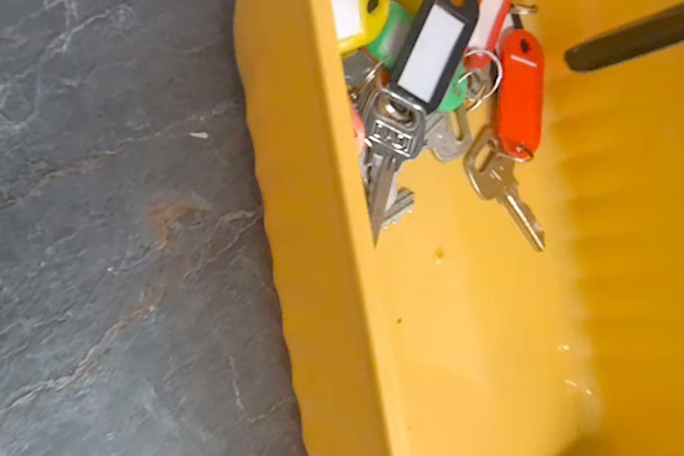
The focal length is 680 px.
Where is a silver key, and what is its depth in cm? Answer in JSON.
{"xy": [492, 171], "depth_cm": 26.3}
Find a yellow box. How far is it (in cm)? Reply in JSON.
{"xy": [533, 399], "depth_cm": 26.6}
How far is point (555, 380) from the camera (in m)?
0.273
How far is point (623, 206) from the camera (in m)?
0.264
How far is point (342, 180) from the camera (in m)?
0.155
